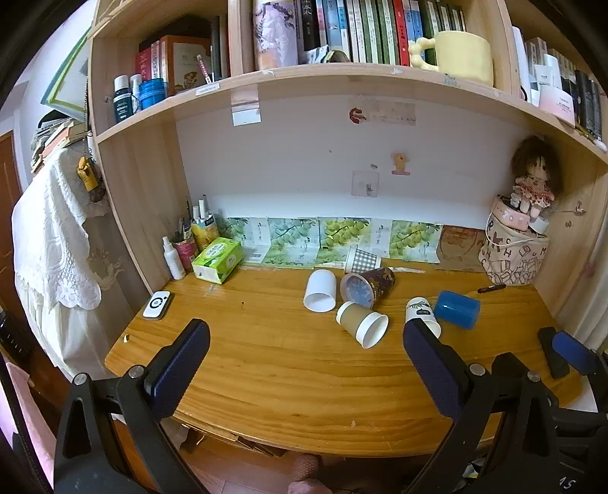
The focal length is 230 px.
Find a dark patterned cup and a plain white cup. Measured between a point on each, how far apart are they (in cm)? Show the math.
Dark patterned cup: pixel (368, 286), depth ~ 45.8 cm
Plain white cup: pixel (320, 291), depth ~ 47.9 cm
Offset in the image plane ~ 9.6 cm
Depth offset = 47.9 - 45.8 = 2.1 cm
Total distance = sqrt(offset in the image plane**2 + depth offset**2) = sqrt(9.6**2 + 2.1**2) = 9.8 cm
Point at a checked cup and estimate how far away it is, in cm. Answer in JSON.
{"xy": [362, 259], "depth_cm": 56.3}
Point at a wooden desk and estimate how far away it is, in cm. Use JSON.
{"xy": [274, 365], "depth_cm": 39.6}
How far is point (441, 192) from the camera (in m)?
0.547
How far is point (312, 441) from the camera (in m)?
0.270
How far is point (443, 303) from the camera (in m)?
0.425
